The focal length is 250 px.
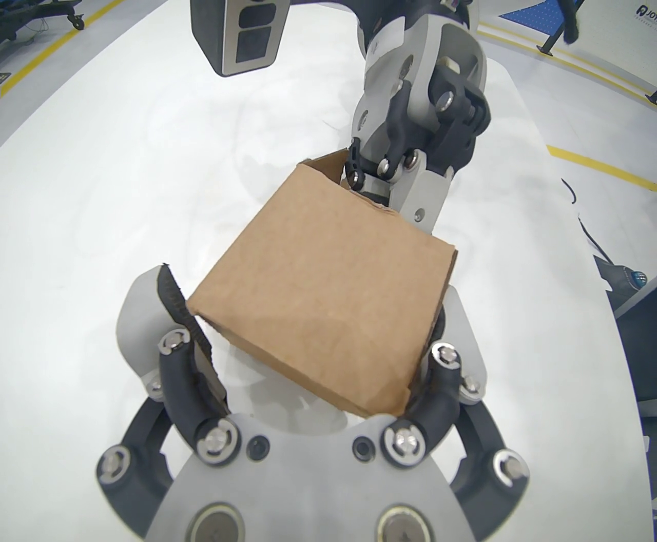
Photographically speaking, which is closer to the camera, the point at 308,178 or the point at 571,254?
the point at 308,178

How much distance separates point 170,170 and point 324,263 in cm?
18.3

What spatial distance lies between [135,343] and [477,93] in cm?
15.8

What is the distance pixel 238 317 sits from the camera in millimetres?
93

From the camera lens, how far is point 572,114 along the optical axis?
158.1 cm

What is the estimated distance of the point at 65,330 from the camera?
0.143 m

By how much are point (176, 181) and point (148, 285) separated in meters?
0.151

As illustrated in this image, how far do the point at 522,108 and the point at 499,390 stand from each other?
44.4 cm

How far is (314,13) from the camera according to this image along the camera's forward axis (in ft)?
1.270

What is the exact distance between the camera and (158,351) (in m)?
0.079

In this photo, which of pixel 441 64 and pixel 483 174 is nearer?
pixel 441 64

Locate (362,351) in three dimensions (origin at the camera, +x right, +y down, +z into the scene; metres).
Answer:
(0.018, 0.029, 0.093)

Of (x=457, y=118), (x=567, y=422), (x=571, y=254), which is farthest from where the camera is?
(x=571, y=254)

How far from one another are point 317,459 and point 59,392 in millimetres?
166

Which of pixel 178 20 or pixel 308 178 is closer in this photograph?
pixel 308 178

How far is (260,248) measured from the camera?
0.106 m

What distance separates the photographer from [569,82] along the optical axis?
1863 millimetres

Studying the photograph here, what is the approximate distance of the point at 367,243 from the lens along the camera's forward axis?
0.110 meters

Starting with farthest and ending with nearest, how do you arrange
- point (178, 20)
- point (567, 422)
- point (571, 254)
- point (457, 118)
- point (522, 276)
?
point (178, 20), point (571, 254), point (522, 276), point (567, 422), point (457, 118)

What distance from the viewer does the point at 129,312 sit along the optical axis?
8.1cm

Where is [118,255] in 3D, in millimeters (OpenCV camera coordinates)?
(-138, -14, 169)

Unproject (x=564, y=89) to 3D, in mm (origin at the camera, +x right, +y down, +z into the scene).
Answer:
(2057, -1529, 1777)

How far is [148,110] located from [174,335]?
27.1 cm
